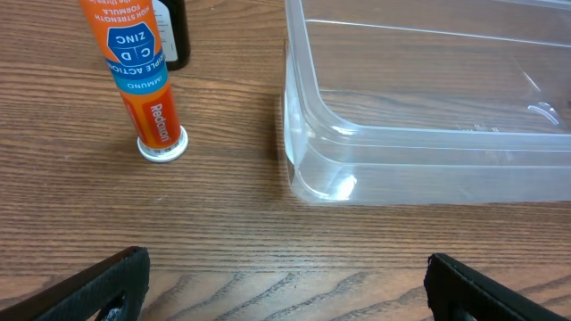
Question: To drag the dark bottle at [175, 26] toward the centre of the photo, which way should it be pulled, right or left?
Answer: right

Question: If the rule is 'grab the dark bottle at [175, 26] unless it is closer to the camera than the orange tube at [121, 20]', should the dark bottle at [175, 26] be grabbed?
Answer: yes

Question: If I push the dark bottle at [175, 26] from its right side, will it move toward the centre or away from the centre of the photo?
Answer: away from the centre

